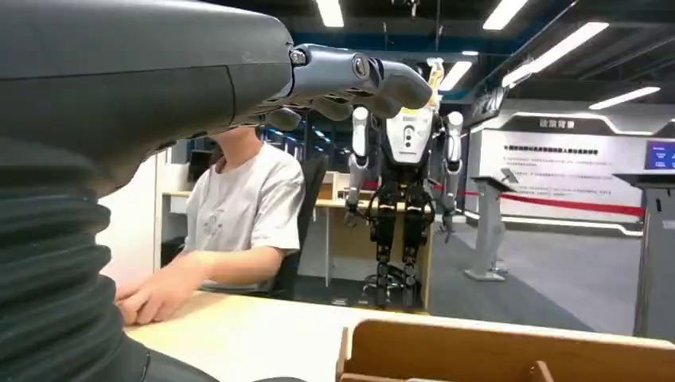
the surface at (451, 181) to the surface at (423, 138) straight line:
0.32 m
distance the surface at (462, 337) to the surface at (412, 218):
1.97 m
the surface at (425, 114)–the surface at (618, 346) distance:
1.96 m
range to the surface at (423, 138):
2.03 m
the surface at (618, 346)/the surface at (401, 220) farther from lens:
The surface at (401, 220)
